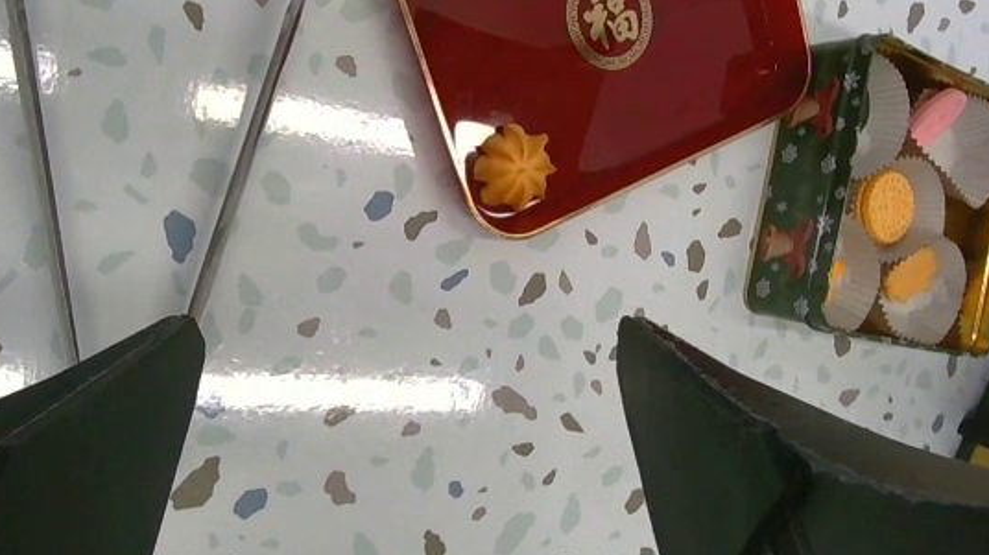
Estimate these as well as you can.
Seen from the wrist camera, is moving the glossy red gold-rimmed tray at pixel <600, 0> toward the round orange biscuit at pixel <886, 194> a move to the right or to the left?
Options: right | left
right
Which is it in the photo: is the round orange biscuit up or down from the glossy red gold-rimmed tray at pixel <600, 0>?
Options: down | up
down
